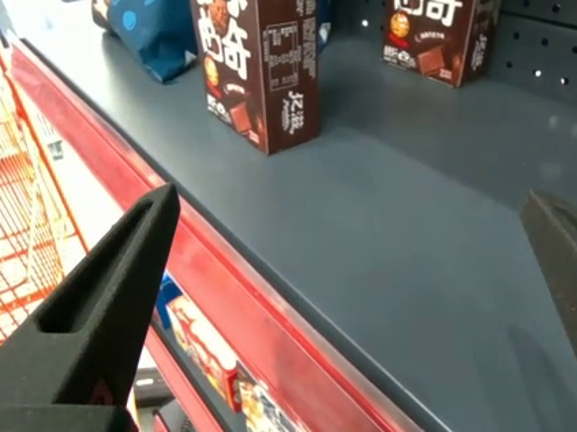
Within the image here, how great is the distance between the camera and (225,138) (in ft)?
1.140

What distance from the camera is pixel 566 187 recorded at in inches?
11.05

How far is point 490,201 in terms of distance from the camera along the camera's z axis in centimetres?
27.4

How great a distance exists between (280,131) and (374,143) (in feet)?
0.232

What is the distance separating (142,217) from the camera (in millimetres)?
109

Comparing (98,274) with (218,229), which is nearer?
(98,274)

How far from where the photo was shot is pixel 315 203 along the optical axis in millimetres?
282

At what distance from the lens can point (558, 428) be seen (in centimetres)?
17.1

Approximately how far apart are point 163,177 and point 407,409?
0.746ft

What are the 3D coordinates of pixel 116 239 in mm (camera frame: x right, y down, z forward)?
(-37, 5, 100)

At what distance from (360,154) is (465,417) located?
193mm

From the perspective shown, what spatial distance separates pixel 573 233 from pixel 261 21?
234mm

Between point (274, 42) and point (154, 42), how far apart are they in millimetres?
185

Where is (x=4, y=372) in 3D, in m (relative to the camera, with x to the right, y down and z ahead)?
(-0.043, 0.024, 0.071)

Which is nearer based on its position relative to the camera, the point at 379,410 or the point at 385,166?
the point at 379,410

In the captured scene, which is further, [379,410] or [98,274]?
[379,410]

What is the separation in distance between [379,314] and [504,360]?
0.195 feet

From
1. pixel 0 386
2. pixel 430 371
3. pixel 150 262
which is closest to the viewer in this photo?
pixel 0 386

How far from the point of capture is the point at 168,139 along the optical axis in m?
0.350

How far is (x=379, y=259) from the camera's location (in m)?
0.244

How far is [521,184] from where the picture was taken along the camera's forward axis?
0.933 feet

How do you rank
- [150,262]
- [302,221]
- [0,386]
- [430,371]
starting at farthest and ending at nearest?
[302,221] → [430,371] → [150,262] → [0,386]

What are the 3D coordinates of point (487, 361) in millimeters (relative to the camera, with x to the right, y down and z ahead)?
(90, 66, 195)
